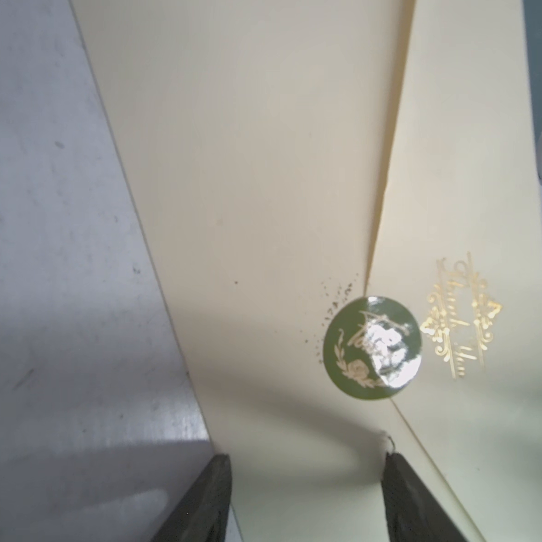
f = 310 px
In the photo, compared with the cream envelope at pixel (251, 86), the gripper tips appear lower.
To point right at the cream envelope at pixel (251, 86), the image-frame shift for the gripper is up.
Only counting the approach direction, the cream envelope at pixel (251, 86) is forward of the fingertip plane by 1.3 in.
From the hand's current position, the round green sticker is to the right.
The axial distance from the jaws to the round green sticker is 0.6 in.
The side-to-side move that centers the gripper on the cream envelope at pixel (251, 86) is 0.4 in left.
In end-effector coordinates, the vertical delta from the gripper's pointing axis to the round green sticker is 1.3 in up.
